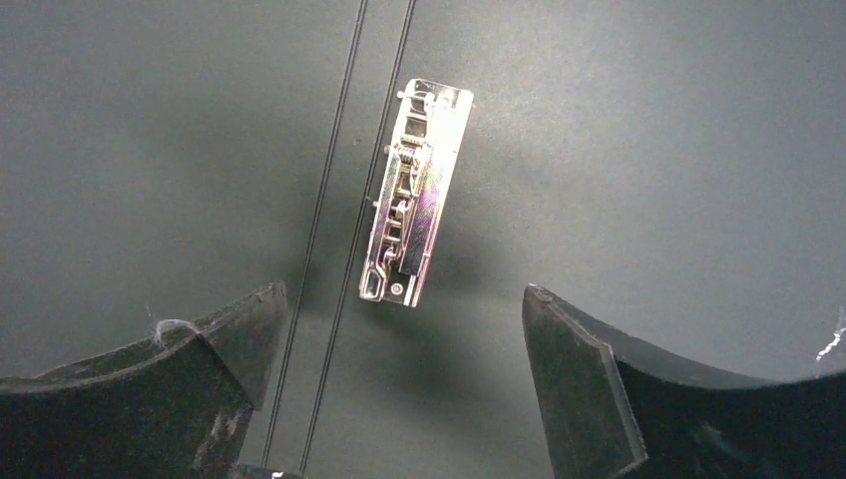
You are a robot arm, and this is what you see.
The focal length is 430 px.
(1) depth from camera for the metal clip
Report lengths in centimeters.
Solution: 19.2cm
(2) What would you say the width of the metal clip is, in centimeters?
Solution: 2.9cm
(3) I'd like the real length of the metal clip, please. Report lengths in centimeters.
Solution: 10.2cm
